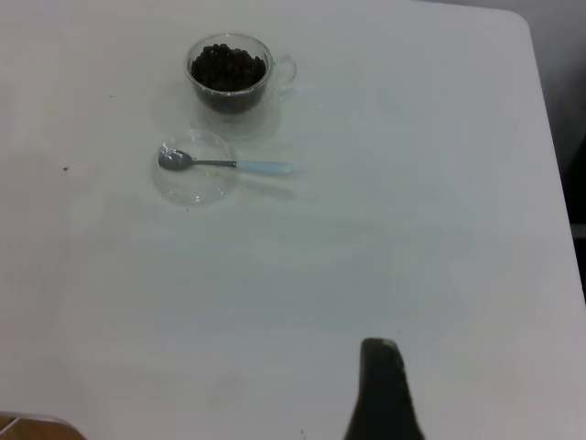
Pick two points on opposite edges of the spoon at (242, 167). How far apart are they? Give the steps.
Physical span ~ 13.5 cm
Opposite edges: (158, 158), (289, 173)
Apparent span = sqrt((289 - 158)**2 + (173 - 158)**2) = 132 px
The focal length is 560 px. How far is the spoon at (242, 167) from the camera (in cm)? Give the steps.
Depth = focal length * physical span / apparent span = 560 * 13.5 / 132 = 57.3 cm
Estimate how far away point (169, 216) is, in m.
0.536
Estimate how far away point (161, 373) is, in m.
0.457
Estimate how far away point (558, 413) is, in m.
0.455
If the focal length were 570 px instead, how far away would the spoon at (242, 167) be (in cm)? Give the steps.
Depth = focal length * physical span / apparent span = 570 * 13.5 / 132 = 58.3 cm
